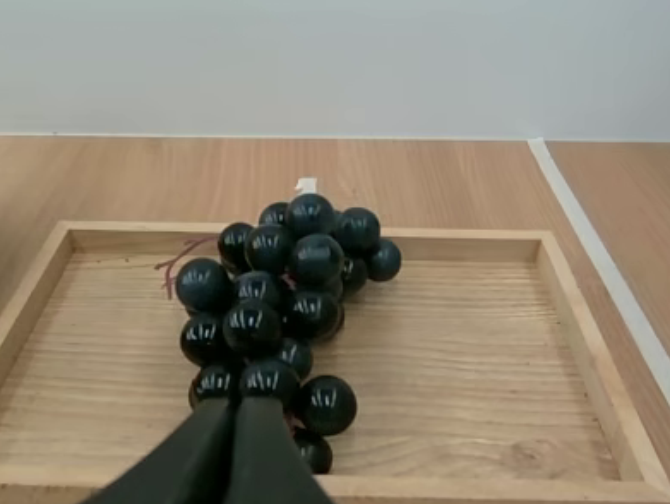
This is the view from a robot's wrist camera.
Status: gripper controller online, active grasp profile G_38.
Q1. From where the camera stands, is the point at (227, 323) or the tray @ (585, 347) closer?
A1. point at (227, 323)

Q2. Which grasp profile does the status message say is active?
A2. The active grasp profile is G_38.

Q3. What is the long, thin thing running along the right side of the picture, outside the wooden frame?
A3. It is a white strip on the wood-grain surface.

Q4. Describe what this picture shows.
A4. A bunch of shiny dark grapes lies in a shallow wooden tray on a wood-grain surface, with black gripper fingers reaching in from the bottom and a pale wall behind.

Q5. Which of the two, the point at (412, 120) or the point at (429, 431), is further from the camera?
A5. point at (412, 120)

